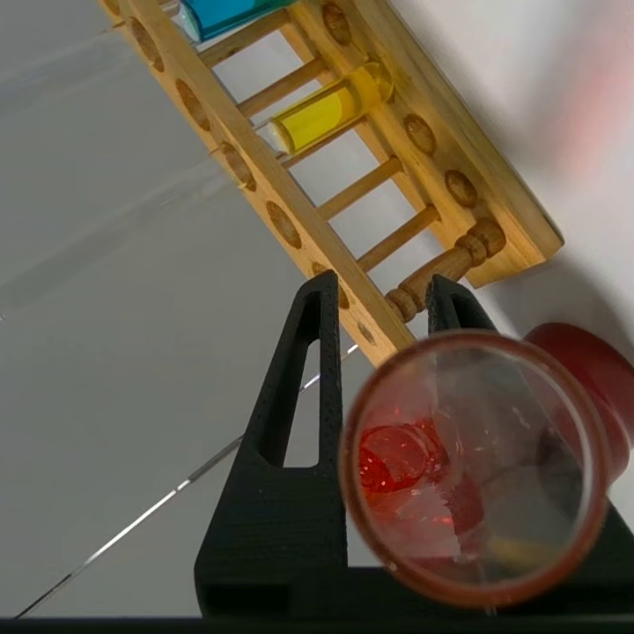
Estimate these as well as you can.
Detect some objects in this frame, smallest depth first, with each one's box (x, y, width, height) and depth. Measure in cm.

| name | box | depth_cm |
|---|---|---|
| glass test tube | [262, 62, 132, 94] | 23.6 |
| wooden test tube rack | [101, 0, 461, 365] | 25.3 |

